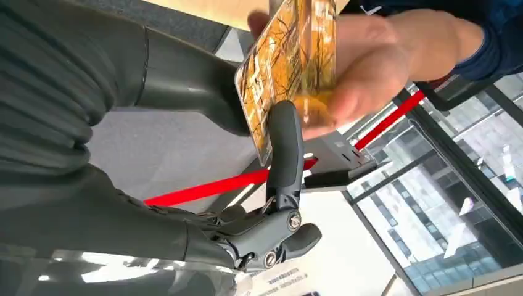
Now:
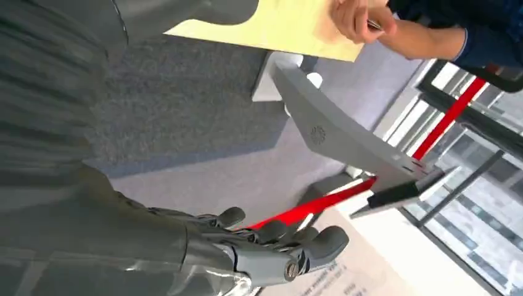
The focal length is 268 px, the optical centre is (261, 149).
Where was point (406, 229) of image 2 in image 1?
[343, 203]
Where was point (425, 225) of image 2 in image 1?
[357, 203]
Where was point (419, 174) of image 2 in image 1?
[355, 163]
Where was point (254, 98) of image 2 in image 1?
[217, 57]
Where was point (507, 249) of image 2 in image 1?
[419, 230]
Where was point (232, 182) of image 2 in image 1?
[184, 138]
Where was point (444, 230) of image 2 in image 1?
[375, 208]
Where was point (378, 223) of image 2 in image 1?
[320, 195]
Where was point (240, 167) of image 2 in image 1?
[194, 124]
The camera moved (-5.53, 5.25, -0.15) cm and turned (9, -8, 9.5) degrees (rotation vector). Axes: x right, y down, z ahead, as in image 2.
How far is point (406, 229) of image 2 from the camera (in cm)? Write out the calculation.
In image 1: (343, 203)
Lens distortion: small
Corrected for the turn = (343, 203) rotated by (-9, 8, -9.5) degrees = (403, 234)
Disparity in y = 234 − 229 = 5 px, too small to triangulate
Estimated depth ≈ 342.3 cm
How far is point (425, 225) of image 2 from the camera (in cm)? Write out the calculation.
In image 1: (357, 203)
Lens distortion: small
Corrected for the turn = (357, 203) rotated by (-9, 8, -9.5) degrees = (419, 232)
Disparity in y = 232 − 225 = 7 px, too small to triangulate
Estimated depth ≈ 356.6 cm
